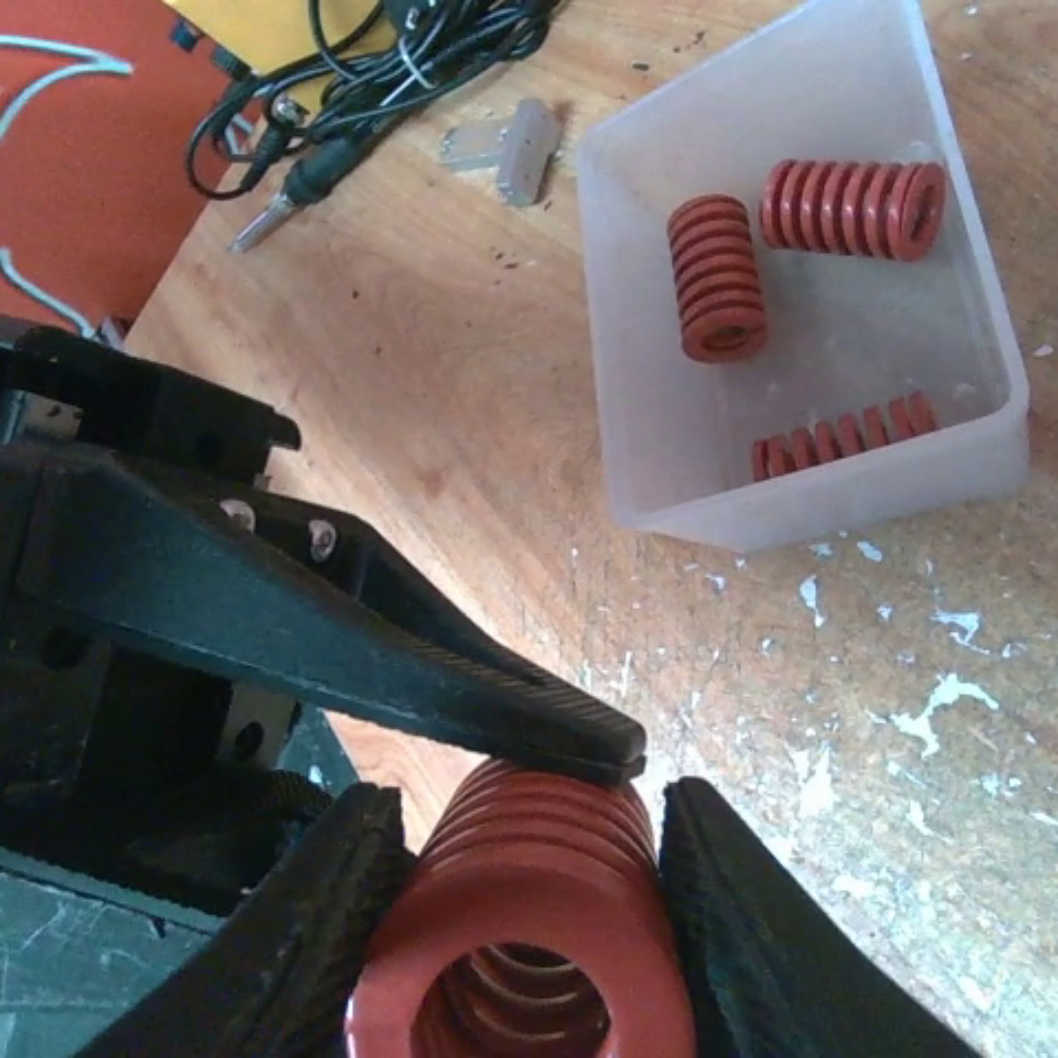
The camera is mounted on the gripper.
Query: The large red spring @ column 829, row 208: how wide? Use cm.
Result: 2.9 centimeters
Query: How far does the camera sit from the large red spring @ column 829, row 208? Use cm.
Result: 27.2 centimeters
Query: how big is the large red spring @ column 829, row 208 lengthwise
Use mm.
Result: 56 millimeters
